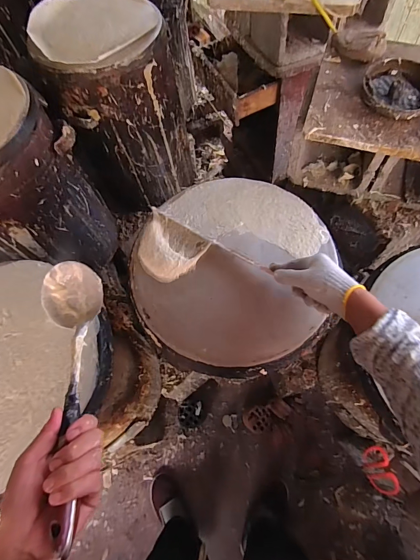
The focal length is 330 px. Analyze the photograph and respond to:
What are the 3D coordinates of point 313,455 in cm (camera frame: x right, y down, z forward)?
(38.9, 65.5, 122.0)

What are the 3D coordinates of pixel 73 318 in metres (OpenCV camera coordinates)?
(-0.196, 0.055, 0.488)

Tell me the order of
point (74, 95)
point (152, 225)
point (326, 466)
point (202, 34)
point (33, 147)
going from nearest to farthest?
1. point (152, 225)
2. point (33, 147)
3. point (74, 95)
4. point (326, 466)
5. point (202, 34)

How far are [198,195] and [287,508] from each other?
1137mm

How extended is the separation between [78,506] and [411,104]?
0.789 m

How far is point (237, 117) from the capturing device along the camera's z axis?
1.027 meters

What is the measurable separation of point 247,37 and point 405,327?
1.029m

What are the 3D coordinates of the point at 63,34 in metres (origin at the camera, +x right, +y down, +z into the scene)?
(-0.407, -0.684, 0.914)

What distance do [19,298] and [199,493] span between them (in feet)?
3.300

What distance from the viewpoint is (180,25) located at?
1.236 m

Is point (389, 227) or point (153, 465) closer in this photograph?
point (389, 227)

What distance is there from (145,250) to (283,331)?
0.290 m

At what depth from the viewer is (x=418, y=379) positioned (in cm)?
35.4

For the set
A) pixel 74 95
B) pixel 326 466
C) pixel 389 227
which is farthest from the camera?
pixel 326 466

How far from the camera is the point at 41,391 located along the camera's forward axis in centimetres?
53.1

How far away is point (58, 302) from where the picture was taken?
493 millimetres

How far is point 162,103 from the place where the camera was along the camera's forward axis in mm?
1011

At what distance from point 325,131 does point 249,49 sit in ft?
2.017

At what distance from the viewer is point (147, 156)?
3.697ft

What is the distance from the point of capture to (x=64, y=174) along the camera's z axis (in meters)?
0.953

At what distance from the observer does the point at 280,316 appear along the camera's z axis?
0.538 metres

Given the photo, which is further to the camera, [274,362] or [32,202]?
[32,202]

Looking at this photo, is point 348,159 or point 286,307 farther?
point 348,159
